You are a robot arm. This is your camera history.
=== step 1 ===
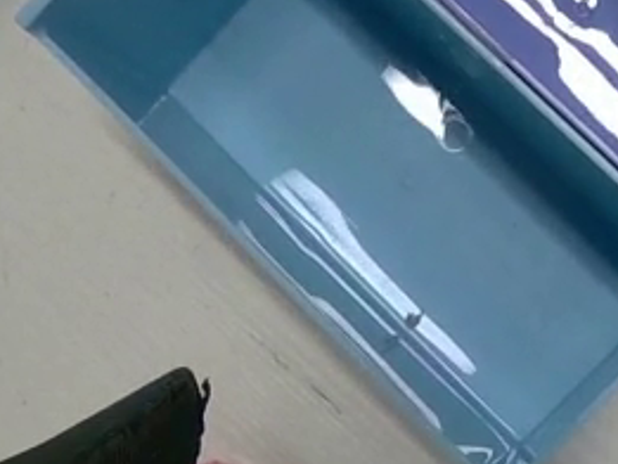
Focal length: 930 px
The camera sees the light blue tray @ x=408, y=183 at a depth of 11.3 inches.
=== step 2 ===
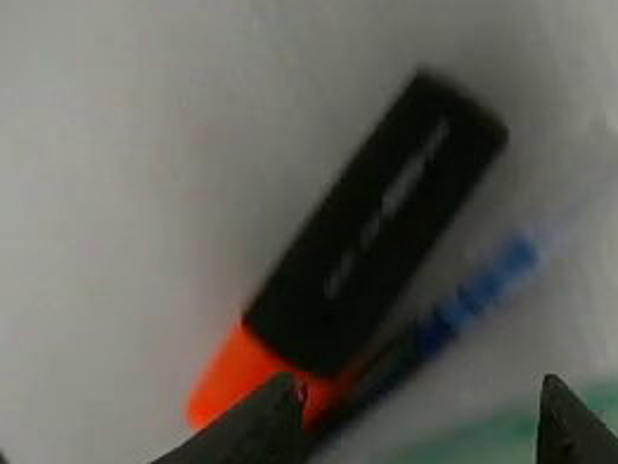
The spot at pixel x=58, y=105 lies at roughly 9.2 inches from the camera.
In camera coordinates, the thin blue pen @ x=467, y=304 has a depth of 8.1 inches.
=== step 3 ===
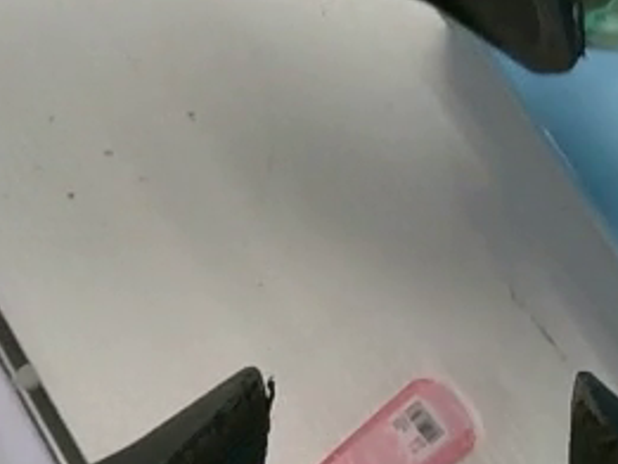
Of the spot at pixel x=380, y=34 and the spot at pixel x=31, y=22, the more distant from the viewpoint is the spot at pixel x=31, y=22.
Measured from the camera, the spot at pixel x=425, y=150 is 12.1 inches away.
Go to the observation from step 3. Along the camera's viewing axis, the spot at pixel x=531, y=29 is 6.3 inches out.
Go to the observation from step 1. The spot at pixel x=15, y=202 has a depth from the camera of 12.8 inches.
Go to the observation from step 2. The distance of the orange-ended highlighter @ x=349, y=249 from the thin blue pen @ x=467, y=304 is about 1.2 inches.
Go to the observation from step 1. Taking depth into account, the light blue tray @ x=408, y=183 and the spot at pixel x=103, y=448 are 7.3 inches apart.
